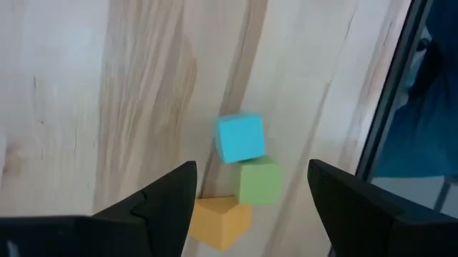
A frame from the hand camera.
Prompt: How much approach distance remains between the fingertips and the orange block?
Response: 3.8 cm

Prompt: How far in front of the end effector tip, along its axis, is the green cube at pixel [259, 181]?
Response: 4.4 cm

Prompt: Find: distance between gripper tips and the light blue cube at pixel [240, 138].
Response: 4.8 cm

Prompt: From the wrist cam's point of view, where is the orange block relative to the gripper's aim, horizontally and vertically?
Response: Left 1.8 cm / down 6.3 cm

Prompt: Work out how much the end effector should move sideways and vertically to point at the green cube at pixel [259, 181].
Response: Right 0.9 cm / down 3.3 cm

